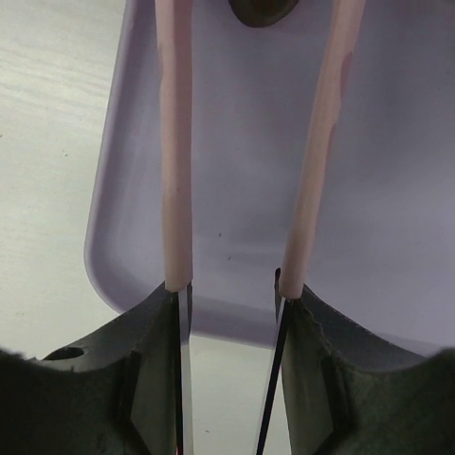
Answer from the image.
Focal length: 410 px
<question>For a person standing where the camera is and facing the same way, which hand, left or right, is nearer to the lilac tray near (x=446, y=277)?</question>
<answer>Right</answer>
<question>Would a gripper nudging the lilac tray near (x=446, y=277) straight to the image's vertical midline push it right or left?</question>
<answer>Left</answer>
